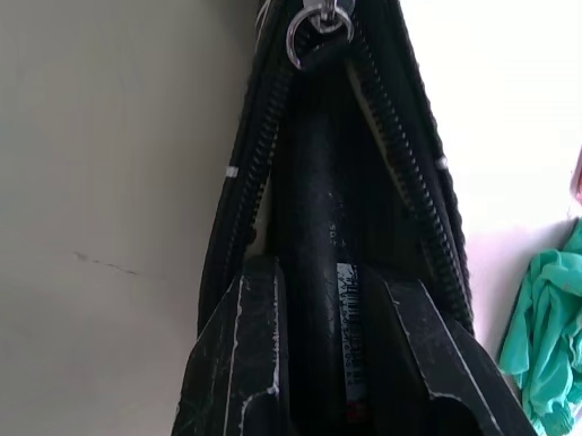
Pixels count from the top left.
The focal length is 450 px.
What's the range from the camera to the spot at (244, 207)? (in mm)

90 millimeters.

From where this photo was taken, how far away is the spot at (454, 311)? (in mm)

83 millimeters.

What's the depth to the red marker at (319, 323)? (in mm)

88 millimeters.

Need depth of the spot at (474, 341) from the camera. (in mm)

69 millimeters.

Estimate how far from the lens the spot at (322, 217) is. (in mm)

94 millimeters.

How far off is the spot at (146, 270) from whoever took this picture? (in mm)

113 millimeters.

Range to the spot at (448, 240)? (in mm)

86 millimeters.

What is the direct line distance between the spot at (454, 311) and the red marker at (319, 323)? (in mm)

26 millimeters.

